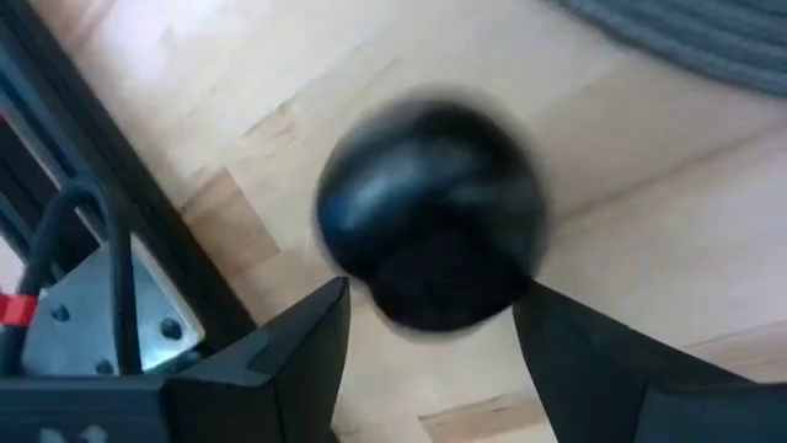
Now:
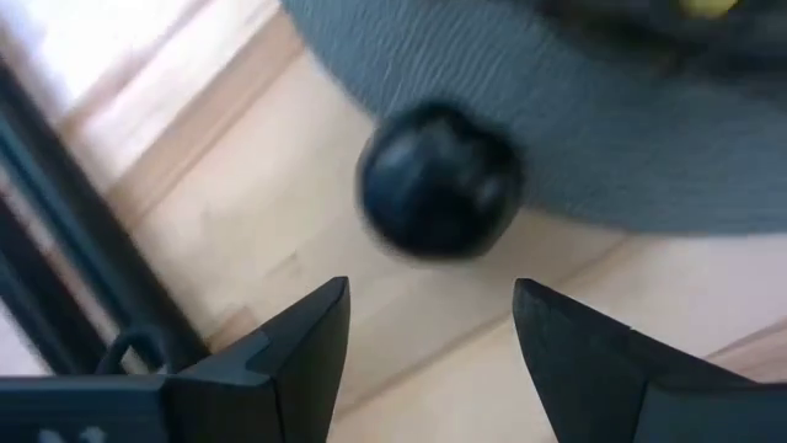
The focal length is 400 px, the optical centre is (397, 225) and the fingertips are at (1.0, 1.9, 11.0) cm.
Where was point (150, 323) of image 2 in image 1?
[101, 178]
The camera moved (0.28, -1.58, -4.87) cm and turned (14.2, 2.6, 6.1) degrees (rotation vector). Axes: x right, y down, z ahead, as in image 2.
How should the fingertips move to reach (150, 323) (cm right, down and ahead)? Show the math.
Same point in image 1: (101, 178)
Lens distortion: small
Corrected for the turn = (101, 178) rotated by (-14.2, -2.6, -6.1) degrees = (70, 312)
Parallax in x = 70 - 150 = -80 px
Pixels from centre = 70 - 397 = -327 px
Depth = (focal length * move right - pixels from centre * move ahead) / parallax = (400 * 0.28 - (-327) * (-4.87)) / (-80) = (112 - 1592.49) / (-80) = -1480.49 / (-80) = 18.5 cm
Right of the camera = (x - centre x) * depth / focal length = (150 - 397) * 18.5 / 400 = -11.4 cm
Down from the camera = (y - centre y) * depth / focal length = (323 - 225) * 18.5 / 400 = 4.5 cm
From the fingertips = (right, down, depth) - fingertips = (-11.4, 4.5, 18.5) - (1.0, 1.9, 11.0) = (-12.4, 2.6, 7.5) cm
Between the fingers? no
